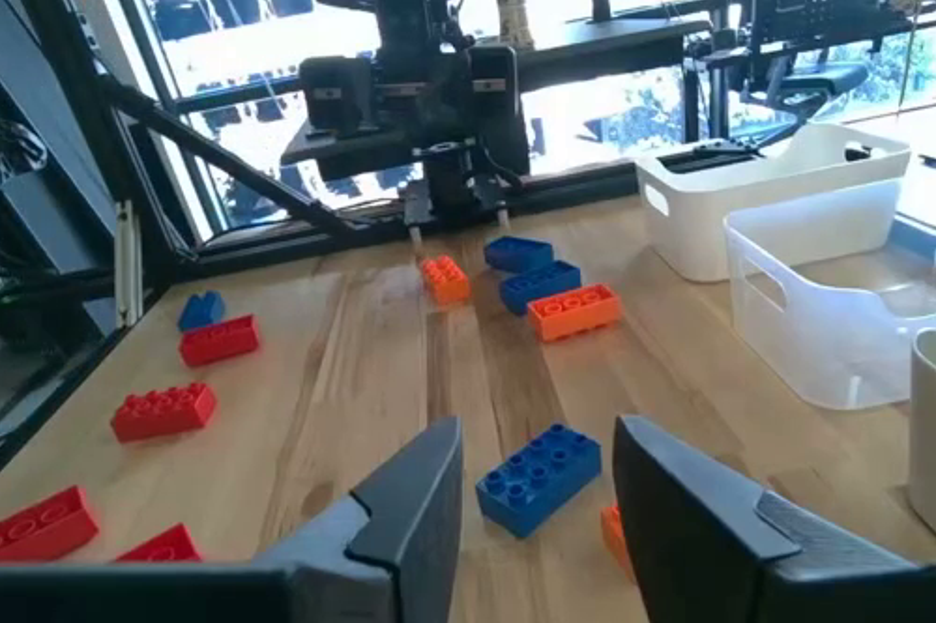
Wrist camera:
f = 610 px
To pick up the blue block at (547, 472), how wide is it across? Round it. I'd put it at 3 centimetres.
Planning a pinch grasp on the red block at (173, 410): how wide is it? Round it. 3 centimetres, roughly.
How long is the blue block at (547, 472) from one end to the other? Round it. I'd say 7 centimetres.
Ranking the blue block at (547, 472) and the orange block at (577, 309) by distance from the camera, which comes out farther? It's the orange block.
